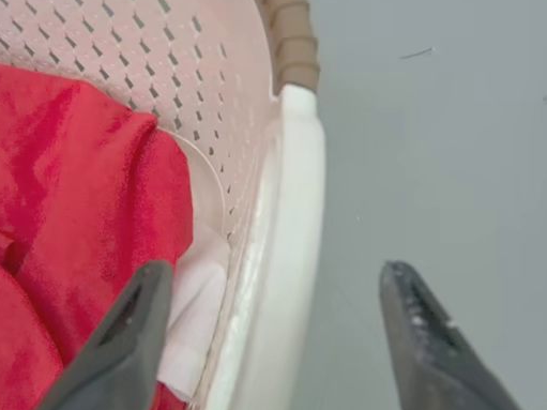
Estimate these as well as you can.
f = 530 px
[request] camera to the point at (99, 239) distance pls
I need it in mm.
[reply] Approx. 229 millimeters.
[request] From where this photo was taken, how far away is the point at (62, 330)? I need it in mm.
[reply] Approx. 201 millimeters.
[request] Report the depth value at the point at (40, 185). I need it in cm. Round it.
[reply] Approx. 23 centimeters.
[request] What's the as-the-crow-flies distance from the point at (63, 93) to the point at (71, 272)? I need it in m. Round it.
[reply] Approx. 0.08 meters.
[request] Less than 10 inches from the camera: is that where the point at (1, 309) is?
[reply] Yes.
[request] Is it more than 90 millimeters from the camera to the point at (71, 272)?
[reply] Yes.
